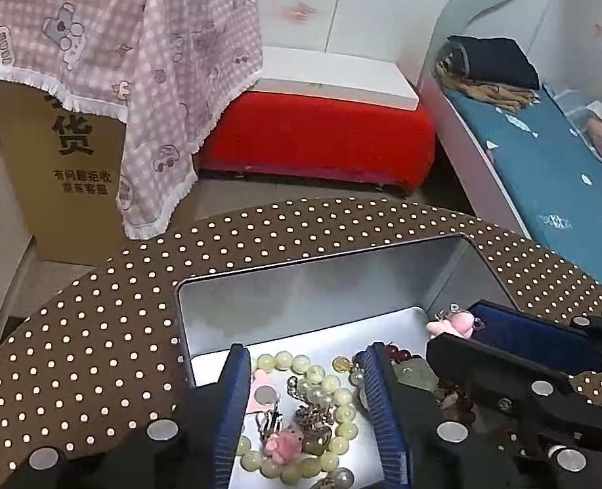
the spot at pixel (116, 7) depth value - 53.3 centimetres
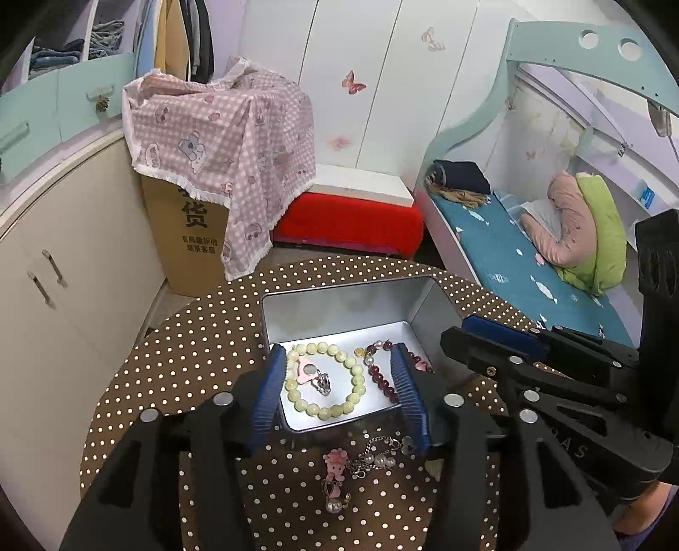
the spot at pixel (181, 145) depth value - 58.1 centimetres
